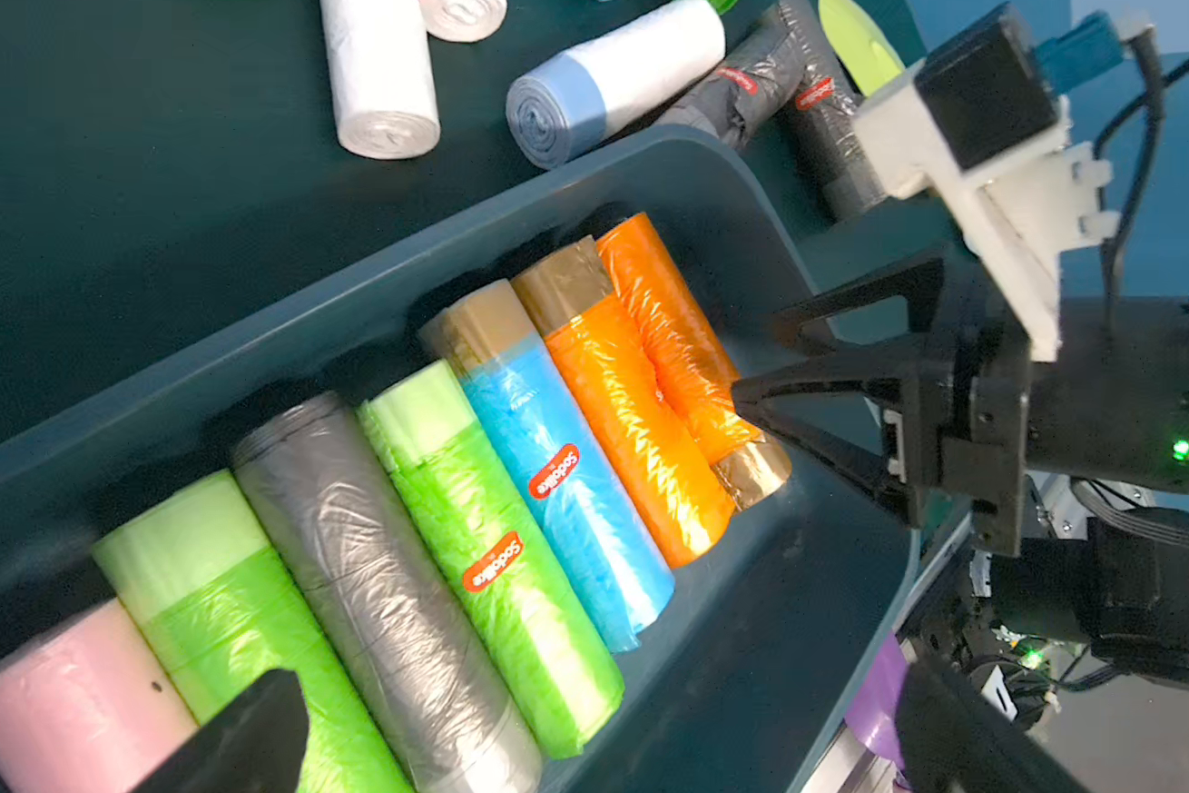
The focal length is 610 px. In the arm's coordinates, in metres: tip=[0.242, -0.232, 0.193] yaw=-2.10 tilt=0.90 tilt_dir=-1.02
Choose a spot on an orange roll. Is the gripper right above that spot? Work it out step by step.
Orange roll: at (580, 316)
Going straight down, the gripper lands at: (394, 587)
Error right in the image: about 0.069 m
Error up in the image: about 0.100 m
Image right, in the arm's axes = (cos(yaw), sin(yaw)) = (cos(-2.10), sin(-2.10)) = (-0.505, -0.863)
Image up, in the arm's axes = (-sin(yaw), cos(yaw)) = (0.863, -0.505)
Move = error right * image right + error up * image up = 0.069 * (-0.505, -0.863) + 0.100 * (0.863, -0.505) = (0.051, -0.110) m
Target = tip + move = (0.242, -0.232) + (0.051, -0.110) = (0.293, -0.342) m
Length of the move = sqrt(0.051^2 + (-0.110)^2) = 0.121 m
Lined up (within 0.02 m)? 0.121 >= 0.02, so no
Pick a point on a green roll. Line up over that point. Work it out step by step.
Green roll: at (489, 547)
Going straight down, the gripper lands at: (394, 587)
Error right in the image: about 0.033 m
Error up in the image: about 0.011 m
Image right, in the arm's axes = (cos(yaw), sin(yaw)) = (cos(-2.10), sin(-2.10)) = (-0.505, -0.863)
Image up, in the arm's axes = (-sin(yaw), cos(yaw)) = (0.863, -0.505)
Move = error right * image right + error up * image up = 0.033 * (-0.505, -0.863) + 0.011 * (0.863, -0.505) = (-0.007, -0.034) m
Target = tip + move = (0.242, -0.232) + (-0.007, -0.034) = (0.235, -0.266) m
Length of the move = sqrt((-0.007)^2 + (-0.034)^2) = 0.035 m
Already lined up (within 0.02 m)? 0.035 >= 0.02, so no
